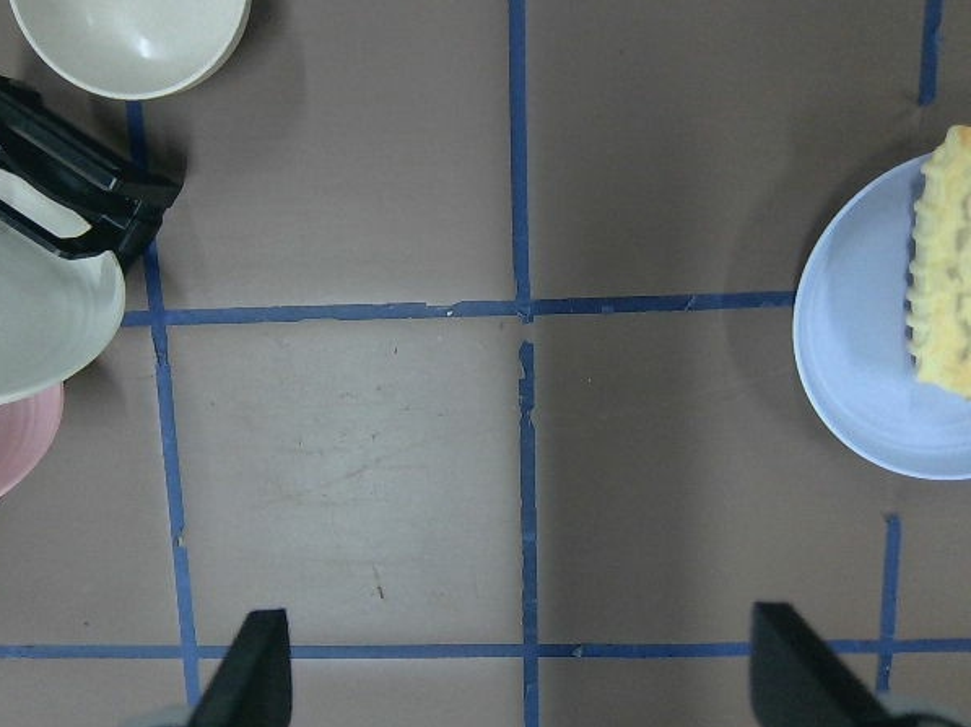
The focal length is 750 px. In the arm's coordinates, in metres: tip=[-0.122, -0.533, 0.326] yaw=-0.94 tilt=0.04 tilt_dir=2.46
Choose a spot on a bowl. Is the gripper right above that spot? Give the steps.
Bowl: at (130, 30)
Going straight down, the gripper lands at: (497, 378)
Error right in the image ≈ -0.221 m
Error up in the image ≈ 0.222 m
Image right, in the arm's axes = (cos(yaw), sin(yaw)) = (cos(-0.94), sin(-0.94)) = (0.590, -0.808)
Image up, in the arm's axes = (-sin(yaw), cos(yaw)) = (0.808, 0.590)
Move = error right × image right + error up × image up = -0.221 × (0.590, -0.808) + 0.222 × (0.808, 0.590) = (0.049, 0.310) m
New position = tip + move = (-0.122, -0.533) + (0.049, 0.310) = (-0.073, -0.223) m
Distance to move = √(0.049² + 0.310²) = 0.314 m
Lined up (within 0.02 m)? 0.314 ≥ 0.02, so no
